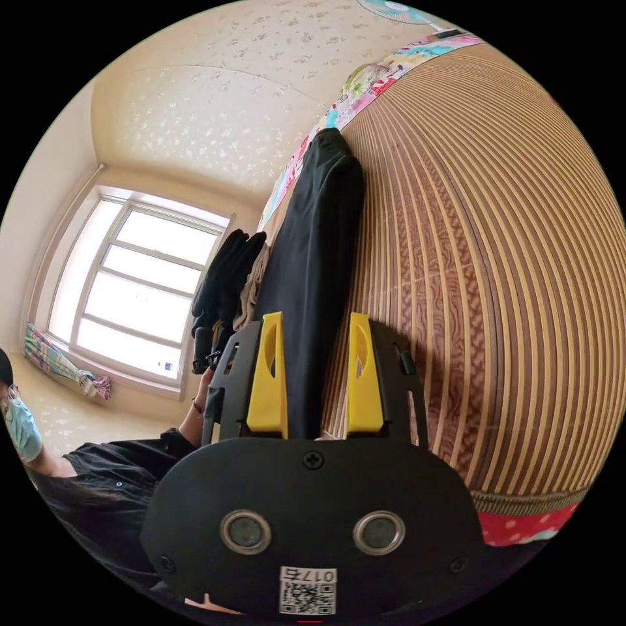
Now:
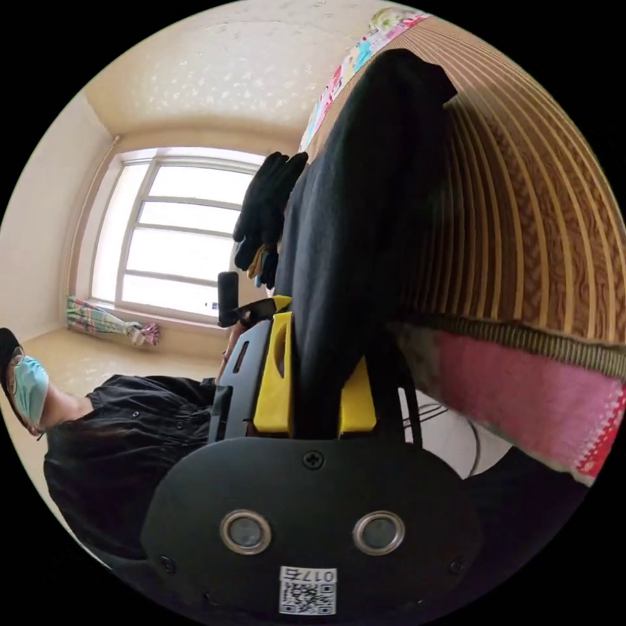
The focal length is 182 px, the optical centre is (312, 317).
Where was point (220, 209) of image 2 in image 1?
[182, 267]
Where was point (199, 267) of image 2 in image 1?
[156, 324]
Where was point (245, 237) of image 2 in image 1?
[203, 311]
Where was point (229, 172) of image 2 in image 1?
[195, 230]
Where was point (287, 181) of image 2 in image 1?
[244, 264]
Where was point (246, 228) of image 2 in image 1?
[204, 304]
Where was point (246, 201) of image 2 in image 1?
[207, 279]
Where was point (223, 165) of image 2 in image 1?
[190, 222]
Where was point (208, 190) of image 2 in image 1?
[173, 246]
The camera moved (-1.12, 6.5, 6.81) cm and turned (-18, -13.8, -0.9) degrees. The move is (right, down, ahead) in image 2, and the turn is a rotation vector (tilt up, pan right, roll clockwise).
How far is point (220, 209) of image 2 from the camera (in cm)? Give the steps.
Match in image 1: (182, 267)
Lens distortion: too large to triangulate
Depth by eye ≈ 158.0 cm
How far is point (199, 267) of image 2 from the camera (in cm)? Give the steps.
Match in image 1: (156, 324)
Lens distortion: too large to triangulate
Depth by eye ≈ 163.2 cm
